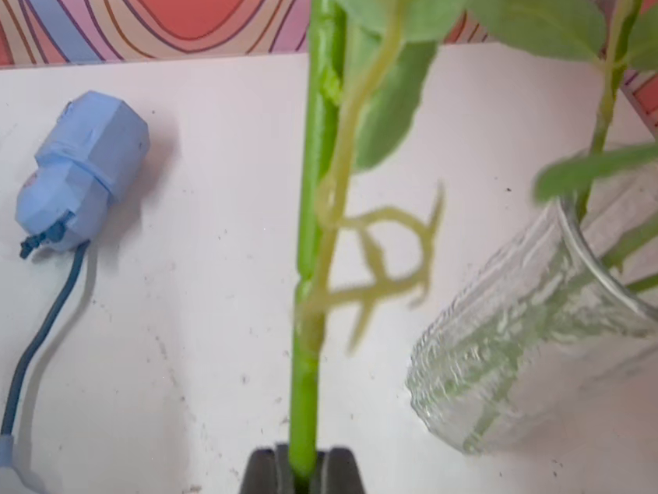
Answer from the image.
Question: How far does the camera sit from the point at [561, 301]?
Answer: 21.4 cm.

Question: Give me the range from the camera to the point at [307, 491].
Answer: 8.8 cm.

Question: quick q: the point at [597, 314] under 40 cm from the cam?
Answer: Yes.

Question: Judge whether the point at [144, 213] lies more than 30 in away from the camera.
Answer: No.

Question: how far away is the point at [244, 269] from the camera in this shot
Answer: 37.8 cm.

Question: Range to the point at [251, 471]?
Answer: 9.0 cm.

